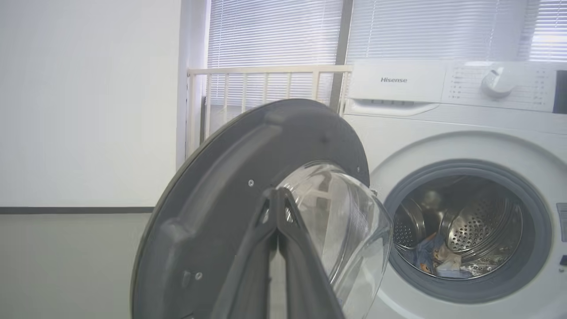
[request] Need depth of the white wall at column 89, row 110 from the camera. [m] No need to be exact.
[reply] Around 1.26 meters.
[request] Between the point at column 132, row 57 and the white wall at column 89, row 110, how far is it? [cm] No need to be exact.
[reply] Around 42 centimeters.
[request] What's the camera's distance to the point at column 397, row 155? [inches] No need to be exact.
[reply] Around 20 inches.
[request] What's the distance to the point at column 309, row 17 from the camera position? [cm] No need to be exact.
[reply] Around 170 centimeters.
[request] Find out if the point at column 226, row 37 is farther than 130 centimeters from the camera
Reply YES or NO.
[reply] YES.
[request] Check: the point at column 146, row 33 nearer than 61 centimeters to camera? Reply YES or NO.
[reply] NO.
